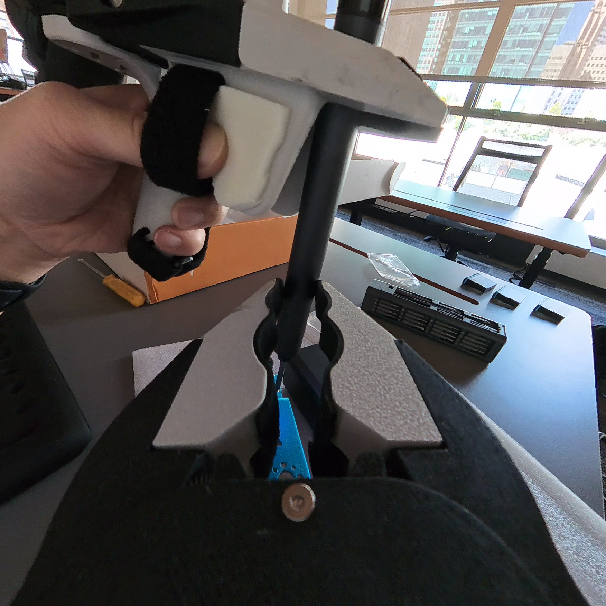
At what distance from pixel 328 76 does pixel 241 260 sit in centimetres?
33.9

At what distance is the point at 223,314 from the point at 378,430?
0.980 feet

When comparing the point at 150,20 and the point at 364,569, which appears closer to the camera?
the point at 364,569

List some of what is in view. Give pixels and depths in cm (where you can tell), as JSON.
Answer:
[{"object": "dark grey table", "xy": [531, 378], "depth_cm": 32.2}, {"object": "yellow-handled screwdriver", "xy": [122, 292], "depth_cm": 33.0}, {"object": "black bit case", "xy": [434, 328], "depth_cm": 35.0}, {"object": "orange box", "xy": [230, 252], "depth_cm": 38.4}, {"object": "clear bag", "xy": [391, 263]}]

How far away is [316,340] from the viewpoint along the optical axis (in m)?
0.318

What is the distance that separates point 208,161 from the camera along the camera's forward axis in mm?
99

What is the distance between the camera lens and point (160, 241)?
139 mm

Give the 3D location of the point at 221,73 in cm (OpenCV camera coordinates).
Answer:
(-2.7, -7.6, 9.4)

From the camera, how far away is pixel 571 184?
2.553 metres

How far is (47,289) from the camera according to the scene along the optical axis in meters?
0.333

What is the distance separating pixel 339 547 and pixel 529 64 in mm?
3779

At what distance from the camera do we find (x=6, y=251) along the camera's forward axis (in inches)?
5.24

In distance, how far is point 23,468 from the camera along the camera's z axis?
0.161 meters

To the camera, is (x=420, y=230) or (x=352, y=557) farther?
(x=420, y=230)

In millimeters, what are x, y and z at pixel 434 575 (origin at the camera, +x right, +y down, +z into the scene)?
(20, 41, 41)

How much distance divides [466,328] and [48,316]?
46.5 centimetres

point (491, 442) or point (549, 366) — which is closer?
point (491, 442)

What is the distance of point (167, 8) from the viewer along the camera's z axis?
79 mm
